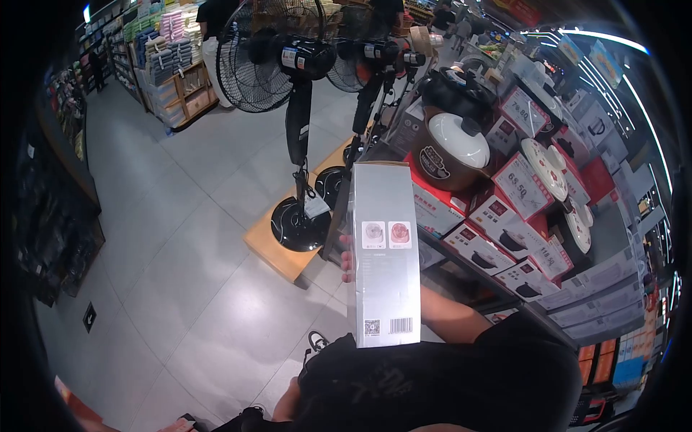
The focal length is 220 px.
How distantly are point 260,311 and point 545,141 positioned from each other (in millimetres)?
1625

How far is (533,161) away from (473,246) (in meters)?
0.310

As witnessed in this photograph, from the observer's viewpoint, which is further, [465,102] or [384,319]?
[465,102]

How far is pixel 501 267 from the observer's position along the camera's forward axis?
57.2 cm

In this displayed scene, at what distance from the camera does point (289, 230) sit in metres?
1.410

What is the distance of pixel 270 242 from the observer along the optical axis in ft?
3.985

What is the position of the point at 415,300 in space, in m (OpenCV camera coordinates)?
(0.071, 0.088, 0.227)

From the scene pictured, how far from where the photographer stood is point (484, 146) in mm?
495

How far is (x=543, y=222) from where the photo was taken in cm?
44.4

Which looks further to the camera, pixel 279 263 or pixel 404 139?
pixel 279 263

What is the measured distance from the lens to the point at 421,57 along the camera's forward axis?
3.547 ft

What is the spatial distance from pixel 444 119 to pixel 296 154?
1.724 feet

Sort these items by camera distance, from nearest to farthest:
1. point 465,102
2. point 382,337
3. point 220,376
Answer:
point 382,337 < point 465,102 < point 220,376

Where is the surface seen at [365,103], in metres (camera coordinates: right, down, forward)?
(0.064, -0.516, 0.879)

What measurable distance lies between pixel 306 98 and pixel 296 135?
144 millimetres

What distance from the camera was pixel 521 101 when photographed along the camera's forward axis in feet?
1.434

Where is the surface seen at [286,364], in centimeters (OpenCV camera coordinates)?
(-37.8, 84.7, 105.7)

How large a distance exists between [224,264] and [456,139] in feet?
4.522

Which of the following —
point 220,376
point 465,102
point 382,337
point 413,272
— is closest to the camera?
point 382,337

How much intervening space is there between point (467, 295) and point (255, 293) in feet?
3.994

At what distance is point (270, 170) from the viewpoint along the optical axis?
177.0 centimetres

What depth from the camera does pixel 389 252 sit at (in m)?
0.243

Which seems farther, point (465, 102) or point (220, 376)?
point (220, 376)
